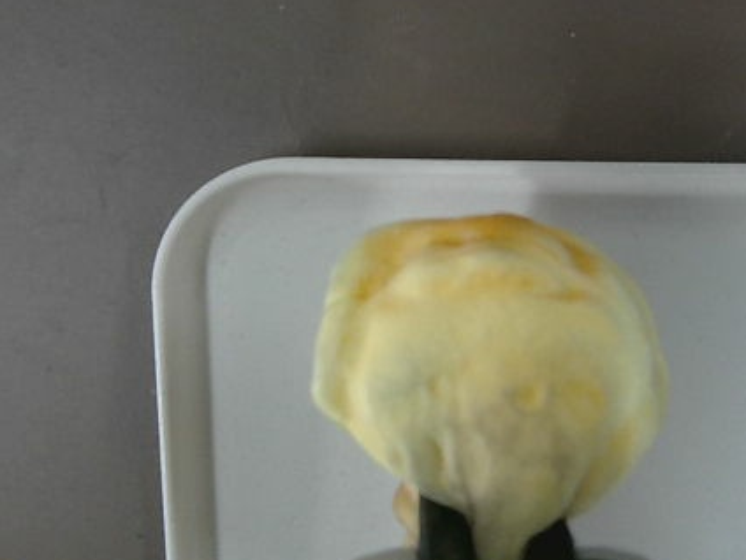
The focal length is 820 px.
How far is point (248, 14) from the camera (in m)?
0.200
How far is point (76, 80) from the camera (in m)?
0.202
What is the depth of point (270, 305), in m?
0.210
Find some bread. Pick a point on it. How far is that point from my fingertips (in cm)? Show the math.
Where the fingertips would meet: at (484, 515), depth ≈ 16.0 cm
Bread: at (488, 360), depth ≈ 12.8 cm
Forward = object depth - fingertip depth = 12.8 - 16.0 = -3.2 cm
Right of the fingertips ≈ -0.2 cm
Down from the fingertips ≈ -3.6 cm
Straight-line distance = √(forward² + right² + down²) = √((-3.2)² + (-0.2)² + (-3.6)²) = 4.8 cm
